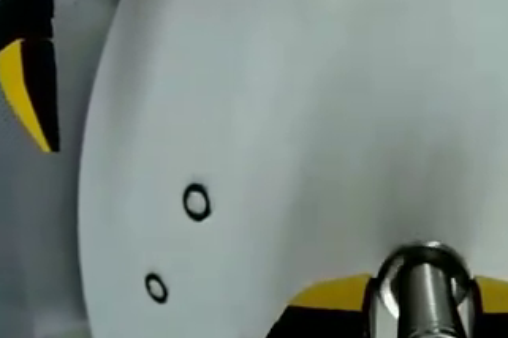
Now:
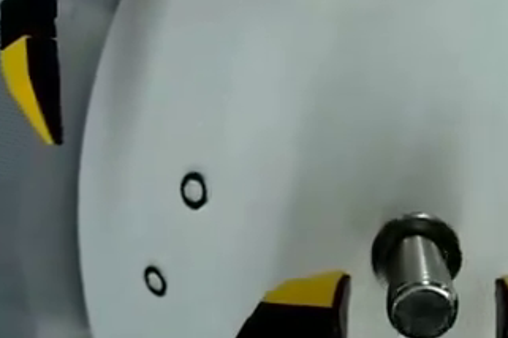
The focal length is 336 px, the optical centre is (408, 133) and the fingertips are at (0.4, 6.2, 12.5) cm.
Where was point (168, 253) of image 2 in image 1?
[170, 261]
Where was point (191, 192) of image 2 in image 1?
[193, 203]
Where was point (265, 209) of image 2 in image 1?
[269, 221]
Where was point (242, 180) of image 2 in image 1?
[246, 193]
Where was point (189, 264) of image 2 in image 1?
[191, 273]
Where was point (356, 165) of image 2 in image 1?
[364, 177]
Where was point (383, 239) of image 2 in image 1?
[393, 260]
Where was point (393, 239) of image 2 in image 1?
[403, 262]
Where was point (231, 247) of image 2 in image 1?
[235, 258]
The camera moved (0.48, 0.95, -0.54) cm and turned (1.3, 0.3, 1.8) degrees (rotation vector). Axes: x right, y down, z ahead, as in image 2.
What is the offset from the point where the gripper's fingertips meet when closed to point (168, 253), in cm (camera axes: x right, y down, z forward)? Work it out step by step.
Same point in image 1: (170, 261)
Lens distortion: too large to triangulate
Depth by eye ≈ 14.7 cm
Right of the camera ≈ -13.7 cm
Down from the camera ≈ 6.9 cm
Offset = (right, down, depth) - fingertips = (-13.7, 6.9, 14.7) - (0.4, 6.2, 12.5) = (-14.1, 0.7, 2.2) cm
If I closed now, would that point be between the fingertips? no
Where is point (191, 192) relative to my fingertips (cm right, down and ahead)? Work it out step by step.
Same point in image 1: (193, 203)
Lens distortion: too large to triangulate
Depth by eye ≈ 15.1 cm
Right of the camera ≈ -11.6 cm
Down from the camera ≈ 3.1 cm
Offset = (right, down, depth) - fingertips = (-11.6, 3.1, 15.1) - (0.4, 6.2, 12.5) = (-12.0, -3.1, 2.6) cm
If I closed now, would that point be between the fingertips? no
